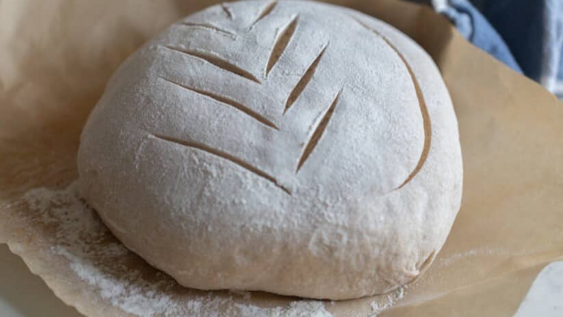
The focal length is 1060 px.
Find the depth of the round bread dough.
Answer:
0.572m
